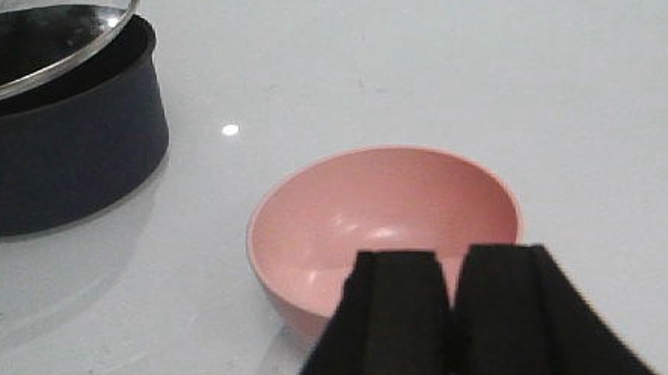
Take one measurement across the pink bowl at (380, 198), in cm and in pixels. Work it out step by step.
Physical size ≈ 13.3 cm
Edges: (254, 269), (507, 189)
Size in pixels = √((507 − 254)² + (269 − 189)²) = 265 px
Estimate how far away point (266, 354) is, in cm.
36.9
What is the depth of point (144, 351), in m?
0.37
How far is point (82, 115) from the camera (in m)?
0.43
